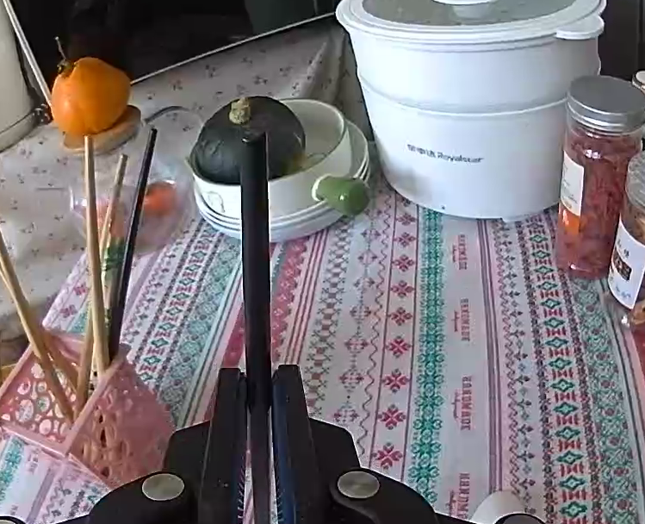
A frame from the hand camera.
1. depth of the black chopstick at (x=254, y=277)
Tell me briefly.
The distance between the lens and the black chopstick at (x=254, y=277) is 12.4 cm.
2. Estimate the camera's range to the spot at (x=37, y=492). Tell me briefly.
The spot at (x=37, y=492) is at a depth of 32.4 cm.
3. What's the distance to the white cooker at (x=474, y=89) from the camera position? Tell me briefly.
The z-distance from the camera to the white cooker at (x=474, y=89) is 35.4 cm.
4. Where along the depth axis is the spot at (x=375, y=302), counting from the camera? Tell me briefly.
The camera sees the spot at (x=375, y=302) at a depth of 40.9 cm.
